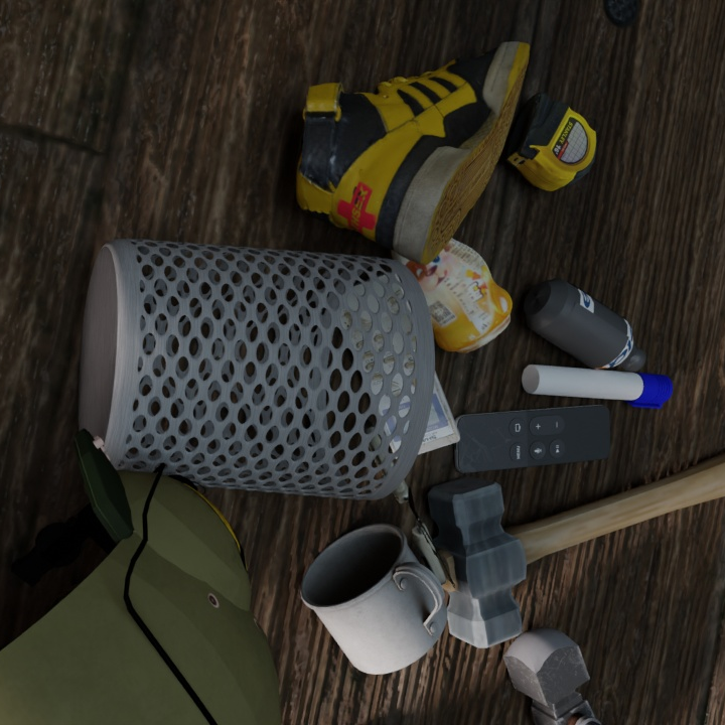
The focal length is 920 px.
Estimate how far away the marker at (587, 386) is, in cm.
74.9
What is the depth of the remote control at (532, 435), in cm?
73.7
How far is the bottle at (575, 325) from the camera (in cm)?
72.9
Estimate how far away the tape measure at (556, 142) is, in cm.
71.6
